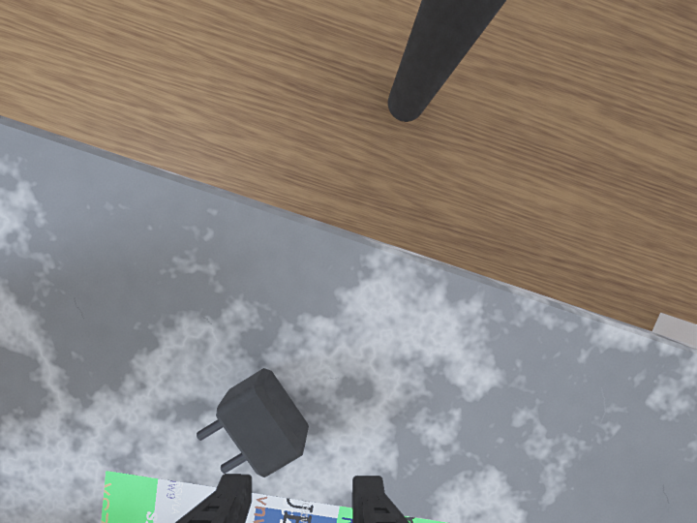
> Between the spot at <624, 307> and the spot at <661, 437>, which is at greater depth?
the spot at <624, 307>
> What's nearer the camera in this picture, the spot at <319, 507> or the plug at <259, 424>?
the plug at <259, 424>
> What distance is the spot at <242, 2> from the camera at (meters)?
0.958 metres
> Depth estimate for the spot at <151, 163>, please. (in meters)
1.007 metres
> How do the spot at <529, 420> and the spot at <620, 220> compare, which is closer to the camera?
the spot at <529, 420>
